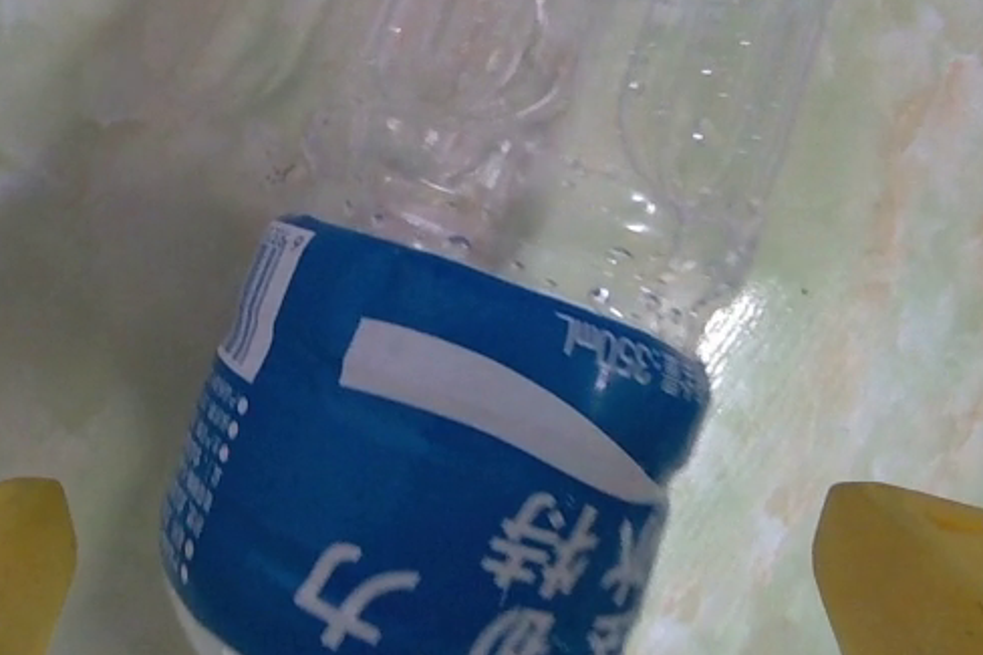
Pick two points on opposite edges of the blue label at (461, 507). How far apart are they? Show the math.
Actual size ≈ 5.5 cm
Opposite edges: (196, 419), (647, 569)
Size in pixels = √((647 − 196)² + (569 − 419)²) = 475 px
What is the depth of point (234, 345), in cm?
9.6
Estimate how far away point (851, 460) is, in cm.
16.9
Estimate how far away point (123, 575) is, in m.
0.13
